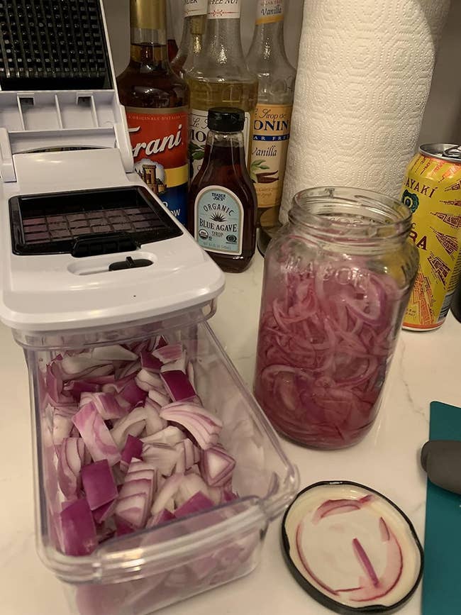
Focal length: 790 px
Side to side, the width of the glass mason jar located at (333,313) is about four inches.
Judging from the image, the glass mason jar located at (333,313) is about seven inches long.
The estimated length of the glass syrup bottle located at (225,194) is six inches.
Measured from the camera, the glass syrup bottle located at (225,194) is twenty-nine inches away.
At its longest, the jar lid rim located at (351,221) measures roughly three inches.
